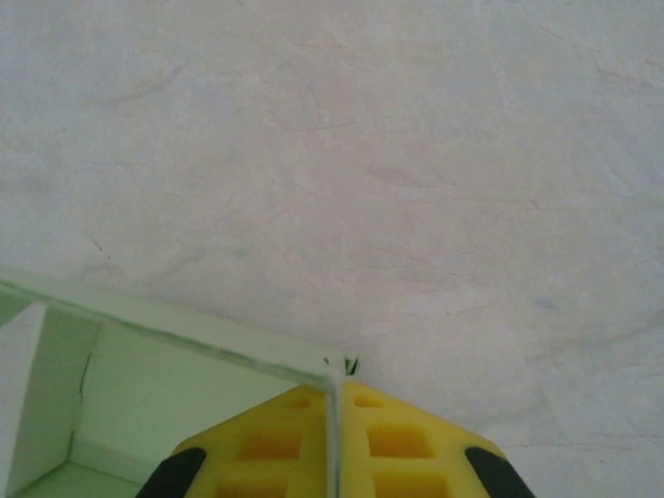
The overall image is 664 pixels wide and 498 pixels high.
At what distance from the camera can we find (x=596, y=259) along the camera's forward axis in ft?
0.782

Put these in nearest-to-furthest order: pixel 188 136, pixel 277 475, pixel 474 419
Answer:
pixel 277 475 → pixel 474 419 → pixel 188 136

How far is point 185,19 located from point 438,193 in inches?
8.96

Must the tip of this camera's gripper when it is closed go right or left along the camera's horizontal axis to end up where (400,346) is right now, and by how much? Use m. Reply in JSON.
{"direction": "right", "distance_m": 0.041}

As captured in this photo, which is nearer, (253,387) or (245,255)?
(253,387)

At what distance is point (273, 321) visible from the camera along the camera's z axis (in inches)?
9.49

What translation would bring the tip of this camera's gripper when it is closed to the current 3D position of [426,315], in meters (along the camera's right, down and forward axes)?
(0.056, 0.003, 0.143)

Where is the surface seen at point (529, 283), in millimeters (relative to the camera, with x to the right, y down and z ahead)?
(119, 20, 237)

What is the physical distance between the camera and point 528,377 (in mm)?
224

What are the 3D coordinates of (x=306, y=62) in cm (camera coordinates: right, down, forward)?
(-1.4, -13.2, 28.5)

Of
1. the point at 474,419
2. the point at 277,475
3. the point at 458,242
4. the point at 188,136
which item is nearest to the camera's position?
the point at 277,475

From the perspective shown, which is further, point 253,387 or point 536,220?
point 536,220

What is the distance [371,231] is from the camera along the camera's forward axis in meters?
0.251

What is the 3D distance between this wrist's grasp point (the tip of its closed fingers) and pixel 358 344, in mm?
144

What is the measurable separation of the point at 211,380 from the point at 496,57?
10.94 inches

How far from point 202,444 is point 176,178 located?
0.232 meters

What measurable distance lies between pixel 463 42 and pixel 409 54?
0.039 meters

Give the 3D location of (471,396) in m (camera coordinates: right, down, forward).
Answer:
(0.080, 0.081, 0.224)

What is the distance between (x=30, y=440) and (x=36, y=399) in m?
0.020

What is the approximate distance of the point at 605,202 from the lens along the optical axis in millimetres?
247

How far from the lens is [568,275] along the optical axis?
237 millimetres

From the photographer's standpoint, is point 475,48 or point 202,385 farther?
point 475,48

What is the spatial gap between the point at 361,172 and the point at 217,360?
0.470 ft

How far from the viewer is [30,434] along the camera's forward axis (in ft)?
0.702

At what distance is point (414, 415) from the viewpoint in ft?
0.242

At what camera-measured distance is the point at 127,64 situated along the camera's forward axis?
294 mm

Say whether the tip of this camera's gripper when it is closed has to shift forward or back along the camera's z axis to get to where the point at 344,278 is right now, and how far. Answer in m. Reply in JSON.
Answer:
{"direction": "forward", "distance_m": 0.152}
